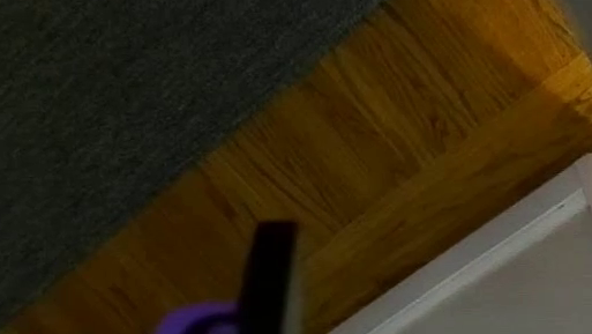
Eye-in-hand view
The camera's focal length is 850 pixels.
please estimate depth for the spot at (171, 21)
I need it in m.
Around 1.336 metres.
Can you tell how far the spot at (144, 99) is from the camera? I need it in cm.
Looks like 139.5 centimetres.
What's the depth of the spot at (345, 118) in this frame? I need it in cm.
Roughly 136.0 centimetres.
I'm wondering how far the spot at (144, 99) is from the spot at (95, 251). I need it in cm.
Straight line: 30.6 centimetres.
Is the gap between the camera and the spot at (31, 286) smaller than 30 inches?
no
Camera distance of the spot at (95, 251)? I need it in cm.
Estimated at 152.3 centimetres.
